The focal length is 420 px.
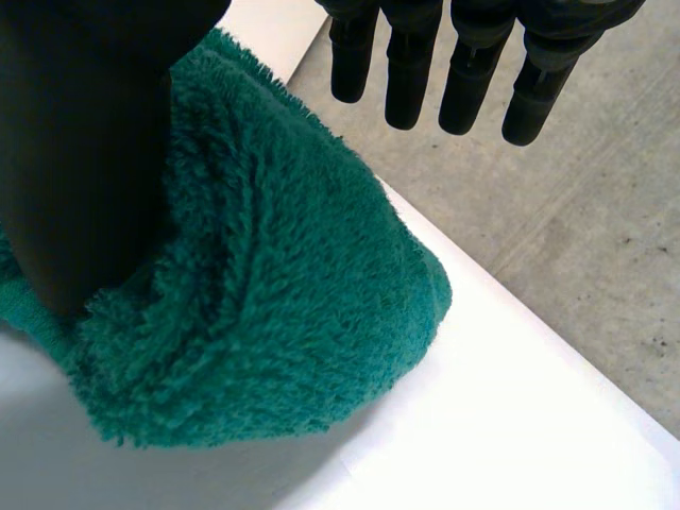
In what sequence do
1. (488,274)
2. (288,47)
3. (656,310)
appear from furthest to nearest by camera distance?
(288,47)
(488,274)
(656,310)

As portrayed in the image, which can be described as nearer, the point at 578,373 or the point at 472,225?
the point at 578,373

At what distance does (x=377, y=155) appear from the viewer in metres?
0.760

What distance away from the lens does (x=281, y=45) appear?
31.67 inches

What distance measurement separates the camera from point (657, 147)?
0.533 meters

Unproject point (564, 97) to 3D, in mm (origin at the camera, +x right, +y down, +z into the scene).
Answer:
(328, -221, 596)

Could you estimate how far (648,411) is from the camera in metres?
0.521

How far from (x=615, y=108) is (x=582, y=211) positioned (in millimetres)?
144

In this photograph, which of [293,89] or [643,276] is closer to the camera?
[643,276]

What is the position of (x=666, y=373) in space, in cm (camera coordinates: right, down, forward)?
(40.9, 15.1, 51.3)

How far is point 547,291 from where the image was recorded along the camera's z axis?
23.33 inches

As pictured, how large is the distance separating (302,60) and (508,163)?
481mm

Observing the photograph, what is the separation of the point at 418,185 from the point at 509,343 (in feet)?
1.317

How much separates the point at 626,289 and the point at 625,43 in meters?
0.331

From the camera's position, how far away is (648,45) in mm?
544

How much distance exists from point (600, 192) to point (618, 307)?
155 mm

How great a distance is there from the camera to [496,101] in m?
0.647

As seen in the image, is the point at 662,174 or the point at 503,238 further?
the point at 503,238

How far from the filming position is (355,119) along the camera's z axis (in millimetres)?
792

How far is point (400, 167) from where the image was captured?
73.4 cm

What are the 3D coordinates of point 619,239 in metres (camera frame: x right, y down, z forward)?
(0.375, -0.016, 0.548)

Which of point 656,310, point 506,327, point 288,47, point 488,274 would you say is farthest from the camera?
point 288,47

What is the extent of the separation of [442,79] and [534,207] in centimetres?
26.7
